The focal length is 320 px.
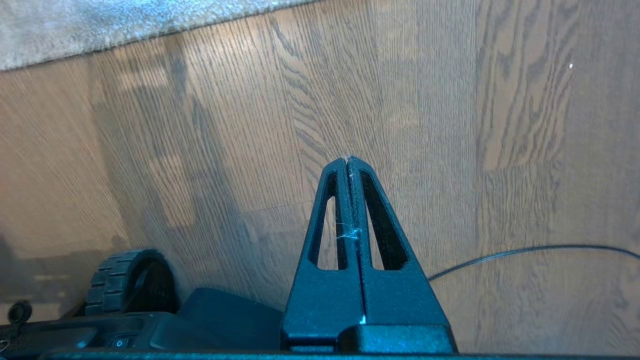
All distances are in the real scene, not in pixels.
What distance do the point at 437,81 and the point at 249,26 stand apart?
0.254 m

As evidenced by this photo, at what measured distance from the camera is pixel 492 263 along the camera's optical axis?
548 mm

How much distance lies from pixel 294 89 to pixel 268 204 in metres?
0.183

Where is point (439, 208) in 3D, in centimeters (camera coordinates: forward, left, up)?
(50.5, -18.6, -4.0)

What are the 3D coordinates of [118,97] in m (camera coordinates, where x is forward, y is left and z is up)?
(0.441, 0.280, 0.119)

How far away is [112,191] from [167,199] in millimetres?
85

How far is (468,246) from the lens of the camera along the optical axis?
53.4 centimetres

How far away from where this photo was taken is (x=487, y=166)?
475mm

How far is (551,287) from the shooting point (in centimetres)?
57.2

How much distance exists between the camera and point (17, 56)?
409 mm

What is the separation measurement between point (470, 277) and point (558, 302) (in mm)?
184

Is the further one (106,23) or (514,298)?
(514,298)

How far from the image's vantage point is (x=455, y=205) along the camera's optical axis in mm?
503

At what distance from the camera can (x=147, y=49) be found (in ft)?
1.361

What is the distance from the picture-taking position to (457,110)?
0.442m

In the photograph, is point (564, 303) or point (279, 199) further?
point (564, 303)

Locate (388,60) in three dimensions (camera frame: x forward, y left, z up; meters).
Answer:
(0.417, -0.087, 0.160)

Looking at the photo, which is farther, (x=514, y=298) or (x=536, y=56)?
(x=514, y=298)

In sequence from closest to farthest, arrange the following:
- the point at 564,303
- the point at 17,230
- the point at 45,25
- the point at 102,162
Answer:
1. the point at 45,25
2. the point at 102,162
3. the point at 17,230
4. the point at 564,303

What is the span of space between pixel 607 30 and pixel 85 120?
0.704m

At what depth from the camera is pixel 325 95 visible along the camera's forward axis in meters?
0.437

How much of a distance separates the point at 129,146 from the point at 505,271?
0.642 m

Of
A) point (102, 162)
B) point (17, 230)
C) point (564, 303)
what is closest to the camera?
point (102, 162)
